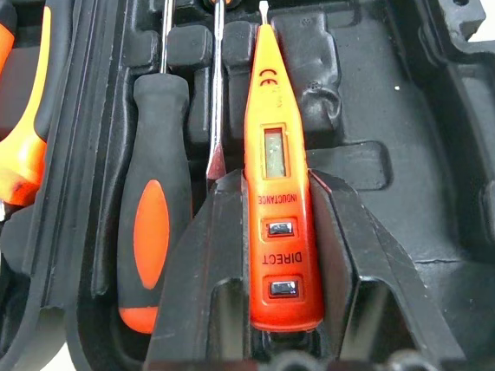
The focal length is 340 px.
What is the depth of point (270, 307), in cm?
7.5
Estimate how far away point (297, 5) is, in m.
0.15
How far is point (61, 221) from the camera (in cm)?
10.9
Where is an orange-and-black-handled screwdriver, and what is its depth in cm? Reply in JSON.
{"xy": [285, 276], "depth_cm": 7.7}
